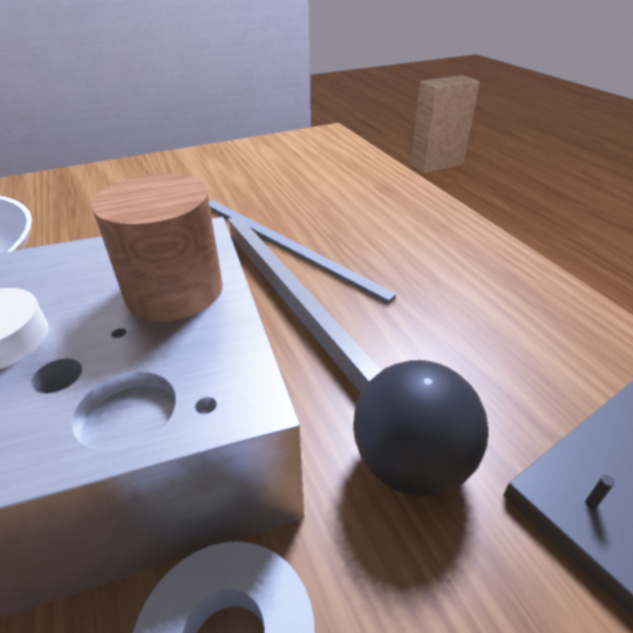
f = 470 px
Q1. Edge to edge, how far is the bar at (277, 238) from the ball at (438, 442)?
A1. 0.108 meters

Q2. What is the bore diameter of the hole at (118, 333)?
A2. 0.007 meters

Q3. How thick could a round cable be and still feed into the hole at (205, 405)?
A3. 0.009 meters

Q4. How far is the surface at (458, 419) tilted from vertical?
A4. 53 degrees

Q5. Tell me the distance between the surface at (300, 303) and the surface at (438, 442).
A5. 0.163 meters

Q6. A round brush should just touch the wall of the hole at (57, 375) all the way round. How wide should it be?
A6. 0.021 meters

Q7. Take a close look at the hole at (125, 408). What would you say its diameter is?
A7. 0.041 meters

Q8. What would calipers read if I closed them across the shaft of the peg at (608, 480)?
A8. 0.006 meters

